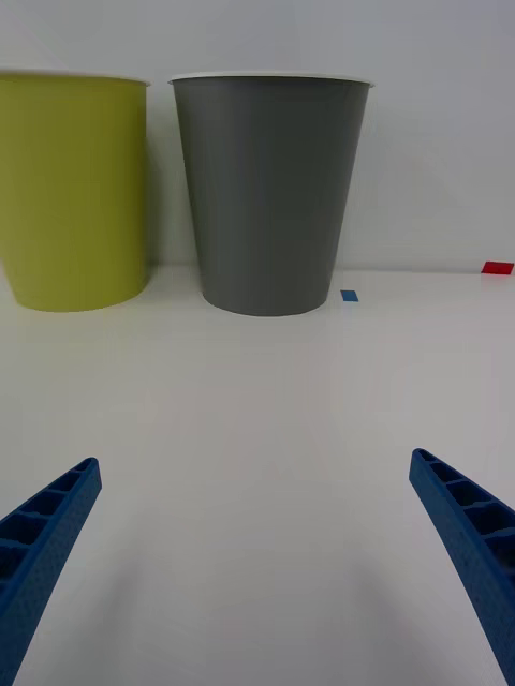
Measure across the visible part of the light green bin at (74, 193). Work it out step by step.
Physical span ≈ 22.7 cm
Opposite edges: (74, 75), (74, 311)
Span in pixels = 311 − 75 = 236 px
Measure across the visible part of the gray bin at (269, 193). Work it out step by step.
Physical span ≈ 22.7 cm
Opposite edges: (265, 316), (270, 74)
Span in pixels = √((270 − 265)² + (316 − 74)²) = 242 px
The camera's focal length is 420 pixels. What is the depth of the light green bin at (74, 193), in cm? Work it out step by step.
Distance = focal length × physical span ÷ span in pixels = 420 × 22.7 ÷ 236 = 40.4 cm
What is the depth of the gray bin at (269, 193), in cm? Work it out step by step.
Distance = focal length × physical span ÷ span in pixels = 420 × 22.7 ÷ 242 = 39.4 cm
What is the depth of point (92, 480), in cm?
14.6
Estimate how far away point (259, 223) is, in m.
0.414
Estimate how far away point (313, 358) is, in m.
0.387
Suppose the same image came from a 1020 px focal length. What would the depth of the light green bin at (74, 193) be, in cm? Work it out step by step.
Distance = focal length × physical span ÷ span in pixels = 1020 × 22.7 ÷ 236 = 98.1 cm
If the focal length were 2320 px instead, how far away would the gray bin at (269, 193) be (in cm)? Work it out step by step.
Distance = focal length × physical span ÷ span in pixels = 2320 × 22.7 ÷ 242 = 217.6 cm
